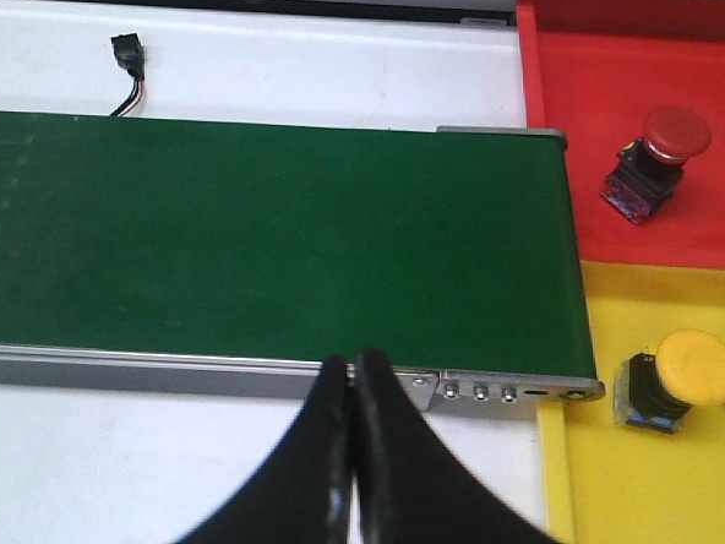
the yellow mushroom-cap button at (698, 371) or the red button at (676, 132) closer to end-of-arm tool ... The yellow mushroom-cap button.
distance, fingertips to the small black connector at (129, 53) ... 17 in.
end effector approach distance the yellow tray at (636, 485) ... 6 in.
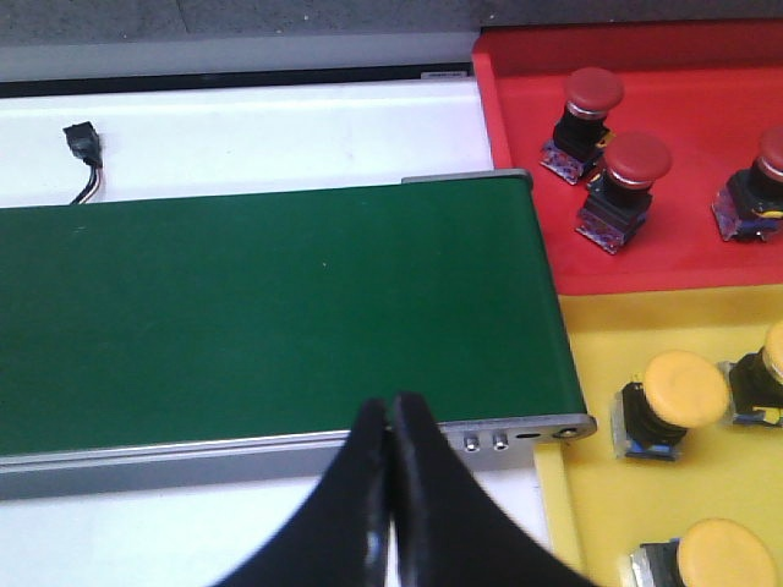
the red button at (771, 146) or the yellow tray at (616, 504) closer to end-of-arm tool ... The yellow tray.
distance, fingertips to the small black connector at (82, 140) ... 17 in.
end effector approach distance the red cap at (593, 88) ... 12 in.
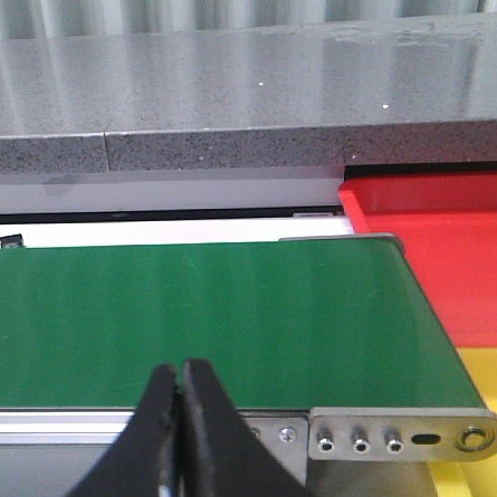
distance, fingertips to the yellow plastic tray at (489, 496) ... 9 in.
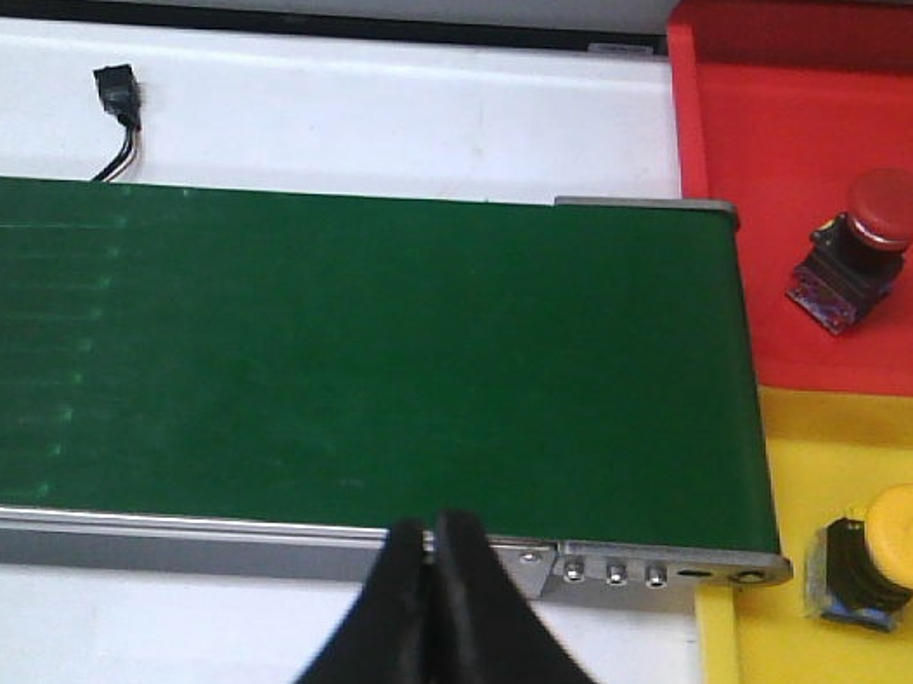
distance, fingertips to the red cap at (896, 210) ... 12 in.
